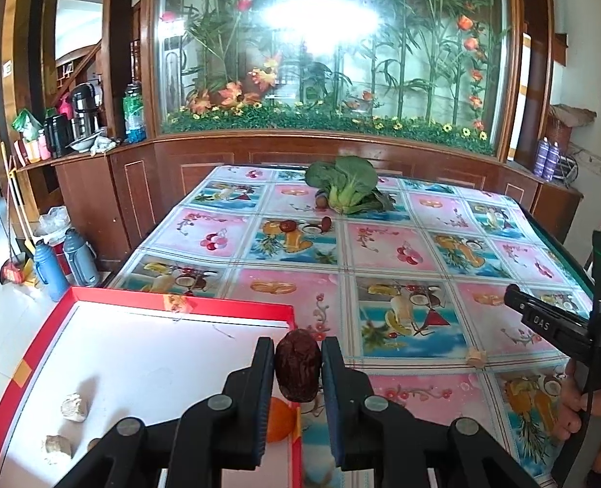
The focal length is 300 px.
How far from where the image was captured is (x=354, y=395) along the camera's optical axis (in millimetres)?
81

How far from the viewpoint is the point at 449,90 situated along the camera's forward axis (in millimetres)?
1227

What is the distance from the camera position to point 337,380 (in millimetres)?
88

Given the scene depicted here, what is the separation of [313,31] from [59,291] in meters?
1.85

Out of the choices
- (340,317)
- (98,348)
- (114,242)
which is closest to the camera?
(98,348)

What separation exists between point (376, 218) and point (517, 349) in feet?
1.08

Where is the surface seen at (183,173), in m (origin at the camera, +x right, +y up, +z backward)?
(-0.579, 0.362, -1.388)

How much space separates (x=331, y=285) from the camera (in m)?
0.36

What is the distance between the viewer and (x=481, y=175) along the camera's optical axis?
1.31m

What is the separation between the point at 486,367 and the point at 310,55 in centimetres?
136.7

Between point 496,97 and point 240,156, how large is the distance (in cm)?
135.7

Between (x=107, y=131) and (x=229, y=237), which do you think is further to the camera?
(x=107, y=131)

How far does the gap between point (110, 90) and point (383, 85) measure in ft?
4.39

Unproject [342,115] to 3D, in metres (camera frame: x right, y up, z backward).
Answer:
(0.198, 0.606, -1.312)

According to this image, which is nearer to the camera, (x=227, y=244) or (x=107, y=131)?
(x=227, y=244)

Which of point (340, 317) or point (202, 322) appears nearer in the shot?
point (202, 322)

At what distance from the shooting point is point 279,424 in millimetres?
179

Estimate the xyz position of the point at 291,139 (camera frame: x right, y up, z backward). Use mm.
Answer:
(-40, 470, -1284)

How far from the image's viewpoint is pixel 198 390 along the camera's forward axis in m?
0.22

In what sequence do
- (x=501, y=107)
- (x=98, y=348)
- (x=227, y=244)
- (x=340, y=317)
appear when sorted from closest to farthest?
(x=98, y=348)
(x=340, y=317)
(x=227, y=244)
(x=501, y=107)

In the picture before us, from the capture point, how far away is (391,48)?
3.742ft

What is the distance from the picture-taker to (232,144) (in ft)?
4.27

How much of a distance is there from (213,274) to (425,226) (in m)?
0.37
